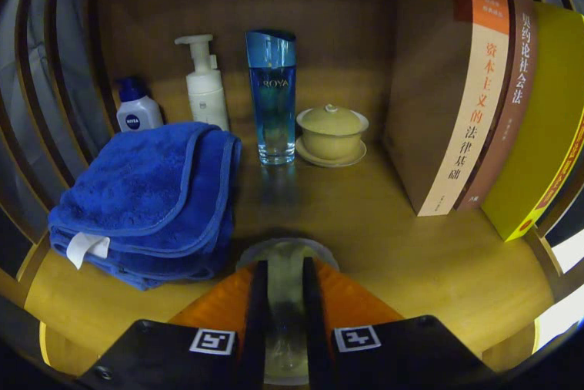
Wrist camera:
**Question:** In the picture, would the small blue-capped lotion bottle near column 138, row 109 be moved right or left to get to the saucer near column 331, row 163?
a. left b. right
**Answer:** b

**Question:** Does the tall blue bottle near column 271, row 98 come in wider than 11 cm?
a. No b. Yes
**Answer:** a

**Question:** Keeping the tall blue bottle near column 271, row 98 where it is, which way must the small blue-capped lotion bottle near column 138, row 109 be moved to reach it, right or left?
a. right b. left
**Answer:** a

